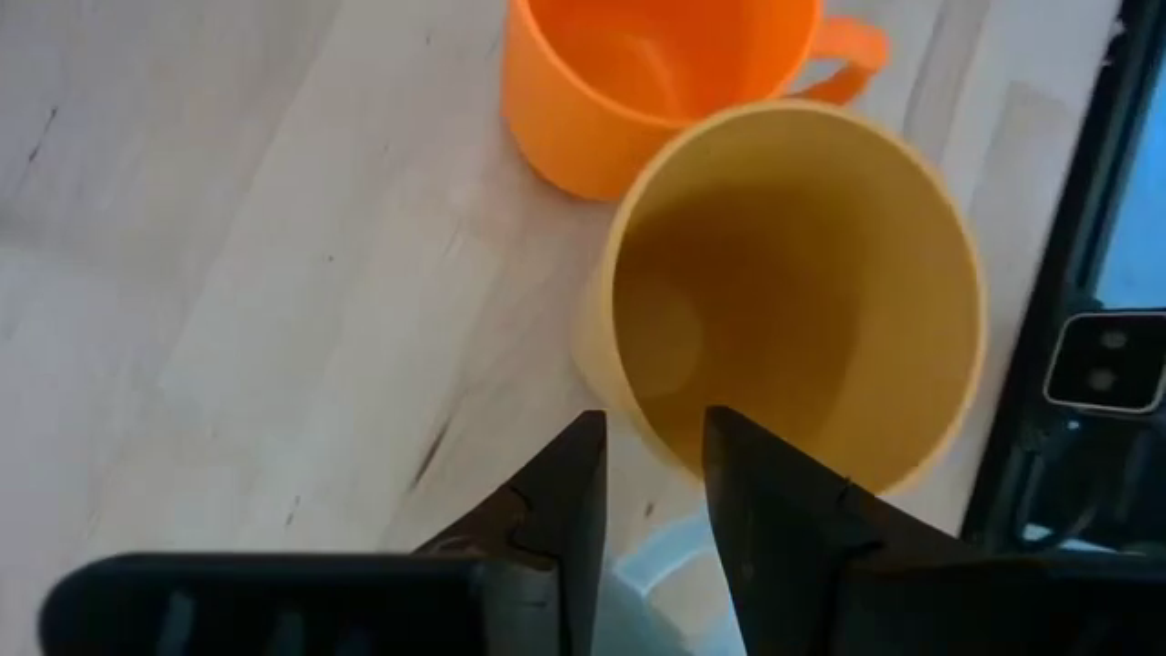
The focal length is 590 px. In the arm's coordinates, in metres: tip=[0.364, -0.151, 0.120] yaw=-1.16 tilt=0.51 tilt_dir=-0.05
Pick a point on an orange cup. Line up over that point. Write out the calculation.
Orange cup: at (625, 66)
Going straight down, the gripper lands at: (540, 414)
Error right in the picture ≈ 0.030 m
Error up in the picture ≈ 0.136 m
Picture right, in the arm's axes = (cos(yaw), sin(yaw)) = (cos(-1.16), sin(-1.16)) = (0.399, -0.917)
Picture up, in the arm's axes = (-sin(yaw), cos(yaw)) = (0.917, 0.399)
Move = error right * picture right + error up * picture up = 0.030 * (0.399, -0.917) + 0.136 * (0.917, 0.399) = (0.137, 0.027) m
Goal = tip + move = (0.364, -0.151) + (0.137, 0.027) = (0.501, -0.124) m
Distance to move = sqrt(0.137^2 + 0.027^2) = 0.140 m
Already lined up (within 0.02 m)? 0.140 >= 0.02, so no
